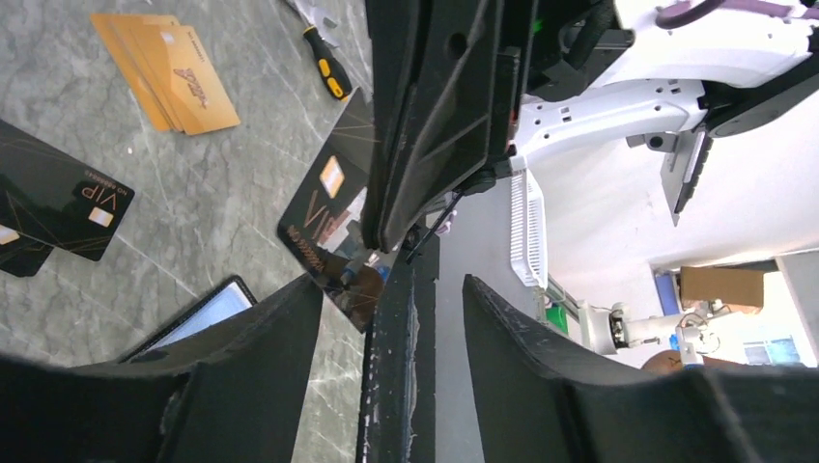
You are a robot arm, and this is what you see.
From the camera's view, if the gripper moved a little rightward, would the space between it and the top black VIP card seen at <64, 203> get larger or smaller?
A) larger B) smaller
A
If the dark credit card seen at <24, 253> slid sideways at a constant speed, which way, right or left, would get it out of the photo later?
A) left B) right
B
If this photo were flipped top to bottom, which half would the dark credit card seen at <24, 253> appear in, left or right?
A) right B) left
B
